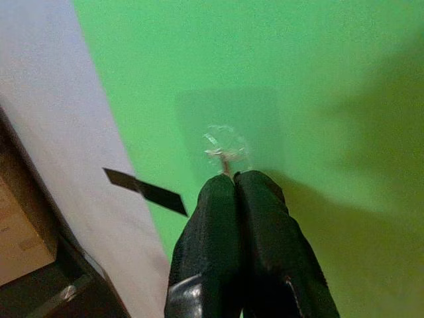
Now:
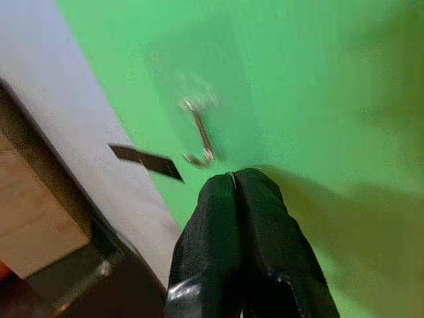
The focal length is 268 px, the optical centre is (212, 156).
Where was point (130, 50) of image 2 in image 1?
[158, 90]
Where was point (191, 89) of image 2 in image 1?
[219, 137]
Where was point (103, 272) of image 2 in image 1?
[66, 296]
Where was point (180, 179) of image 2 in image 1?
[183, 212]
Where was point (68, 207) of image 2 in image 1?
[36, 222]
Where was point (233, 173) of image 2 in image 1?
on the gripper
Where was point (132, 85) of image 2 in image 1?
[151, 120]
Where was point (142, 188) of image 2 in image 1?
[133, 215]
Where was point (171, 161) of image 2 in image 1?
[178, 195]
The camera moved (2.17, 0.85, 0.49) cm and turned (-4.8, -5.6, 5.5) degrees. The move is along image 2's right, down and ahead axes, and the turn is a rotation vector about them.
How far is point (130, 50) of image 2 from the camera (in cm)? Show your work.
In image 1: (158, 90)
Lens distortion: small
With the camera's turn undone = (158, 90) rotated by (4.8, 5.6, -5.5) degrees = (177, 71)
Disparity in x = 177 − 130 = 47 px
Pixels from centre = 177 − 212 = -35 px
Depth = (focal length × move right − pixels from centre × move ahead) ÷ disparity = (268 × 2.17 − (-35) × 0.49) ÷ 47 = (581.56 − (-17.15)) ÷ 47 = 598.71 ÷ 47 = 12.7 cm
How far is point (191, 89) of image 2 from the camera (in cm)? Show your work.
In image 1: (219, 137)
Lens distortion: small
With the camera's turn undone = (219, 137) rotated by (4.8, 5.6, -5.5) degrees = (243, 112)
Disparity in x = 243 − 191 = 52 px
Pixels from centre = 243 − 212 = 31 px
Depth = (focal length × move right − pixels from centre × move ahead) ÷ disparity = (268 × 2.17 − 31 × 0.49) ÷ 52 = (581.56 − 15.19) ÷ 52 = 566.37 ÷ 52 = 10.9 cm
